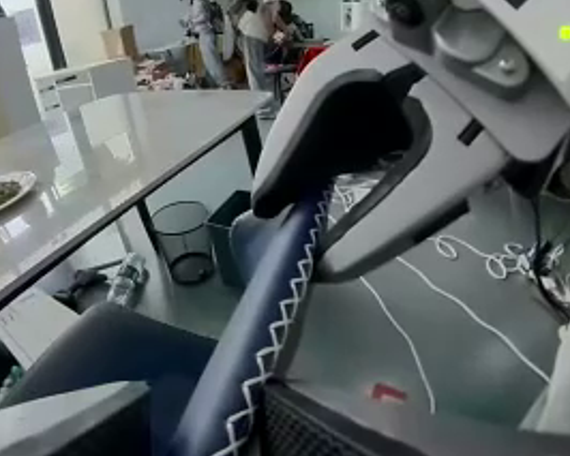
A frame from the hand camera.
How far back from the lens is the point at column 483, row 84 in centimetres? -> 11.5 cm
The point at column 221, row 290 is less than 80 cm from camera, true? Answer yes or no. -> no
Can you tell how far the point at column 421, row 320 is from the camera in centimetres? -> 115.4 cm
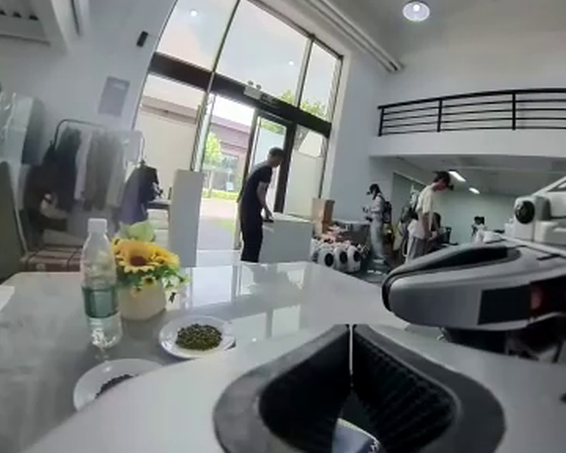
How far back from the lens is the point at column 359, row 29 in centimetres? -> 372.5 cm
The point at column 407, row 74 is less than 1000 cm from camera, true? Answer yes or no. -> yes
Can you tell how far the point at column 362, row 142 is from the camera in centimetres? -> 499.3 cm
